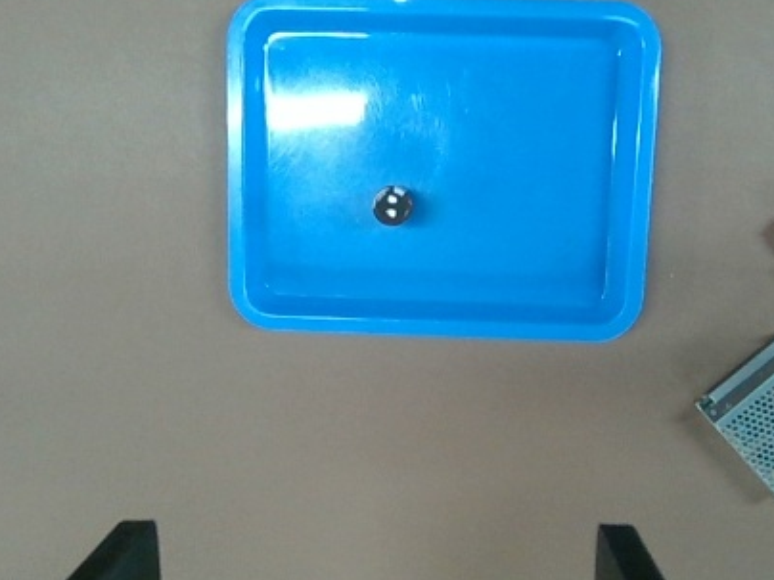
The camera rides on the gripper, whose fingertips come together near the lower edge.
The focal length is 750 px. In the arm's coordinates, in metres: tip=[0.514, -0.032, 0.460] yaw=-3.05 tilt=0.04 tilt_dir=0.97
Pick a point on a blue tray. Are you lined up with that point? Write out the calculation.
Blue tray: at (437, 322)
Where the gripper would land: (425, 295)
Gap right in the picture ≈ 0.010 m
Gap up in the picture ≈ -0.019 m
Picture right, in the arm's axes = (cos(yaw), sin(yaw)) = (cos(-3.05), sin(-3.05)) = (-0.996, -0.091)
Picture up, in the arm's axes = (-sin(yaw), cos(yaw)) = (0.091, -0.996)
Move = gap right * picture right + gap up * picture up = 0.010 * (-0.996, -0.091) + (-0.019) * (0.091, -0.996) = (-0.012, 0.018) m
New position = tip + move = (0.514, -0.032) + (-0.012, 0.018) = (0.502, -0.014) m
Distance to move = sqrt((-0.012)^2 + 0.018^2) = 0.022 m
Lined up (within 0.02 m)? 0.022 >= 0.02, so no
